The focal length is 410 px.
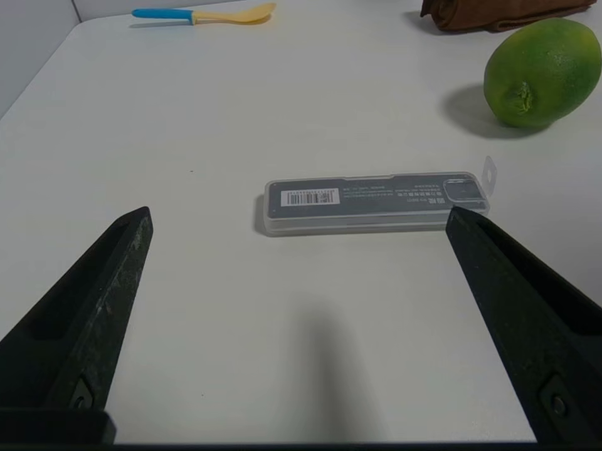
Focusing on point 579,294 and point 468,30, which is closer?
point 579,294

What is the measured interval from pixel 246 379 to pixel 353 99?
24.5 cm

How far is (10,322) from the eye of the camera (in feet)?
0.662

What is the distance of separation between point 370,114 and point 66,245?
9.37 inches

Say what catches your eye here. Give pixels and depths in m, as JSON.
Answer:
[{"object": "plastic case", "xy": [375, 202], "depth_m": 0.234}, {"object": "lime", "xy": [542, 71], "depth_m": 0.260}]

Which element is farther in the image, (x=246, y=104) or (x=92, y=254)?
(x=246, y=104)

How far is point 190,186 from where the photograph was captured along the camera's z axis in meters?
0.272

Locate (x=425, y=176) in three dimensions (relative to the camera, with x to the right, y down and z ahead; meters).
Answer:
(0.072, -0.029, 0.245)

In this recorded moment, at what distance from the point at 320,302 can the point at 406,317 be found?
4.1 centimetres

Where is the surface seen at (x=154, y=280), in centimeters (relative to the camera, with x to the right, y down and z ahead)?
(-8.2, 3.1, 21.9)

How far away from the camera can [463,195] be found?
0.234 metres

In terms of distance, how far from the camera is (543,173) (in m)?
0.268

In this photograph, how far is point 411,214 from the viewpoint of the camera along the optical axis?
0.748 ft

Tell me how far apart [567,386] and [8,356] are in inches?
3.90

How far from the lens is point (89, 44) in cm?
45.7

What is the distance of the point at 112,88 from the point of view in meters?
0.376

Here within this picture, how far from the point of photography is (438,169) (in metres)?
0.275

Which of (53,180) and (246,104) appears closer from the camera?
(53,180)
